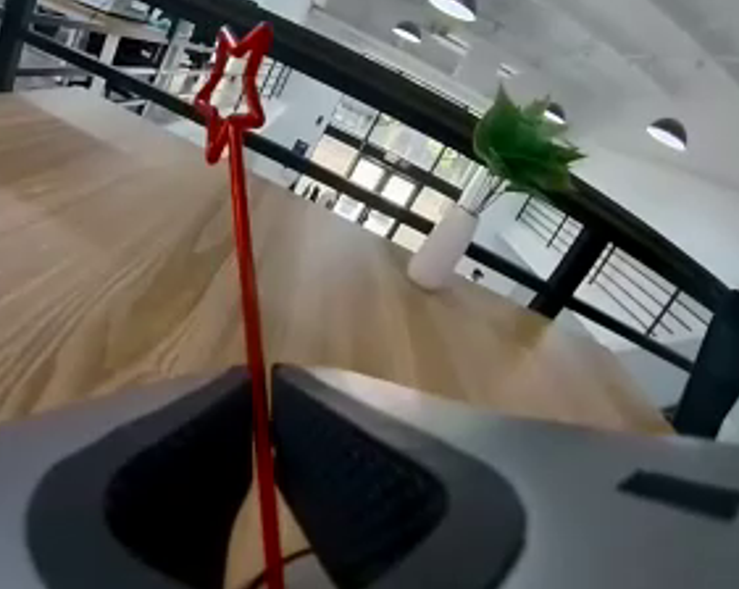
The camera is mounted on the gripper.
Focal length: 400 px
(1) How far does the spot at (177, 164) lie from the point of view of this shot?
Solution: 0.477 m.
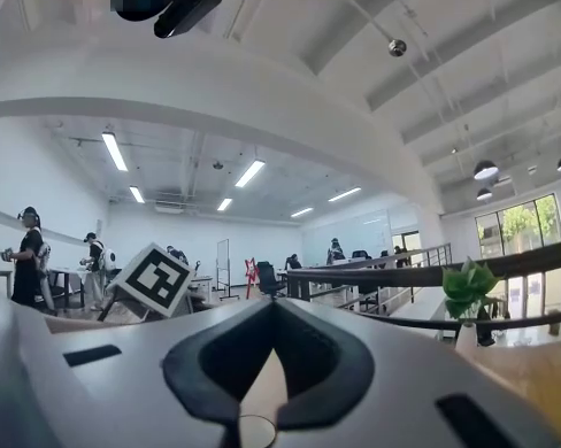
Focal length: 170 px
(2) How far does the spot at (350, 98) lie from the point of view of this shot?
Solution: 2.338 m.
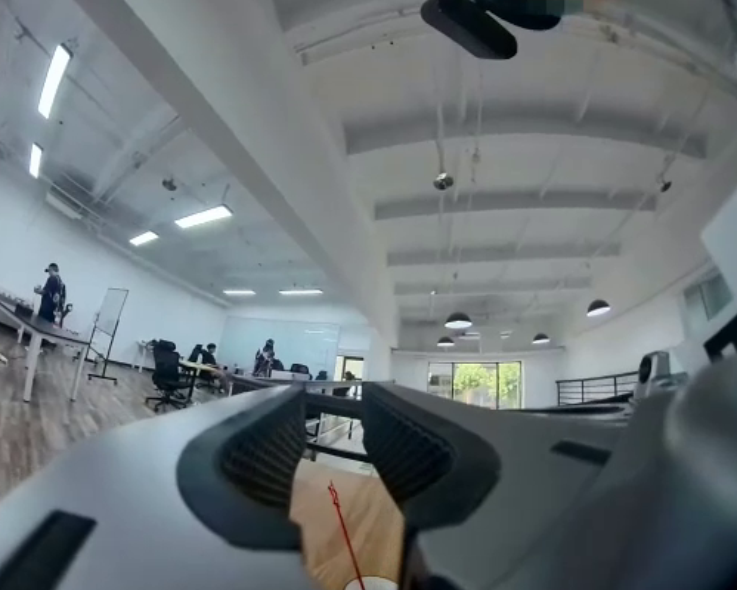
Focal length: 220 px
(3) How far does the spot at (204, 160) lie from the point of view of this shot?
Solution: 2.234 m.
